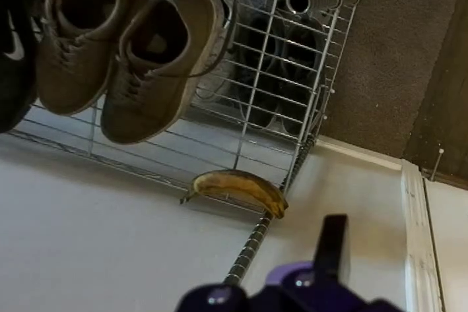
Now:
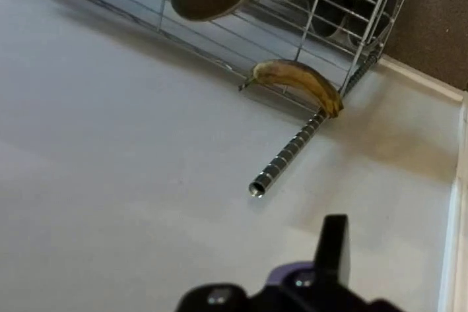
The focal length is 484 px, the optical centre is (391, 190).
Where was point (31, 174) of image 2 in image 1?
out of view
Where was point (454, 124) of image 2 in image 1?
[397, 196]
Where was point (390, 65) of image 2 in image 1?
[327, 145]
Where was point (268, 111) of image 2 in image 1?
[213, 220]
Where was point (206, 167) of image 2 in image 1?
[157, 297]
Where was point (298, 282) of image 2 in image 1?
on the gripper
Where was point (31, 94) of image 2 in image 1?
out of view
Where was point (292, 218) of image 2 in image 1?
out of view
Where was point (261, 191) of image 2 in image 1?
out of view
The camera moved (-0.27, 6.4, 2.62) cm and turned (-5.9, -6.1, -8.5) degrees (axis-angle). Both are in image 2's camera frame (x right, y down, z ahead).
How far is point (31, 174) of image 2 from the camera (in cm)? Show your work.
In image 1: out of view, so can't triangulate
Depth ≈ 52.4 cm
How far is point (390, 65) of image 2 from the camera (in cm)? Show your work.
In image 1: (327, 145)
Lens distortion: small
Corrected for the turn = (327, 145) rotated by (5.9, 6.1, 8.5) degrees = (389, 89)
Parallax in y = 89 − 65 = 24 px
Pixels from centre = 89 − 190 = -101 px
Depth = (focal length × move down − pixels from centre × move ahead) ÷ parallax = (484 × 6.4 − (-101) × 2.62) ÷ 24 = (3097.6 − (-264.62)) ÷ 24 = 3362.22 ÷ 24 = 140.1 cm
